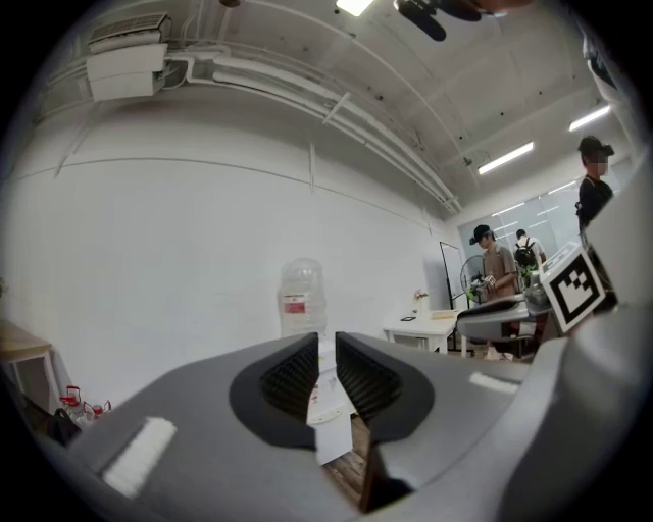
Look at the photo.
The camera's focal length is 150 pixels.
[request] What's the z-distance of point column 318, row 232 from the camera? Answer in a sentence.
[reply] In camera coordinates, point column 318, row 232 has a depth of 1.20 metres.
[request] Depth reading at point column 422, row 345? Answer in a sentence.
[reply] The z-distance from the camera to point column 422, row 345 is 1.58 metres.
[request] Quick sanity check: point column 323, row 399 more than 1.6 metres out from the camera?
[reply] no
